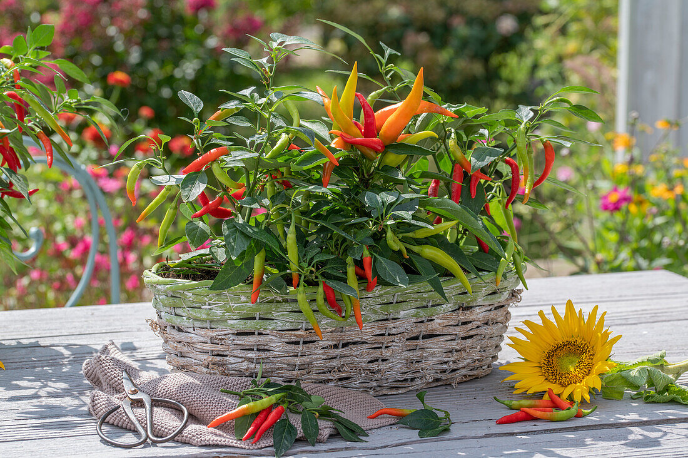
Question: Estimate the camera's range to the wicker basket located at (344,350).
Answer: About 1.126m.

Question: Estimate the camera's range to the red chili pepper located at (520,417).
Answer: About 1.082m.

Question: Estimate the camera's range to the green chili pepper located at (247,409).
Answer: About 1.032m.

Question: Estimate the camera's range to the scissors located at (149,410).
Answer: About 1.075m.

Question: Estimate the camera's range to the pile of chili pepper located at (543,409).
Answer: About 1.094m.

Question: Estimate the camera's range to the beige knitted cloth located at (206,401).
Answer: About 1.077m.

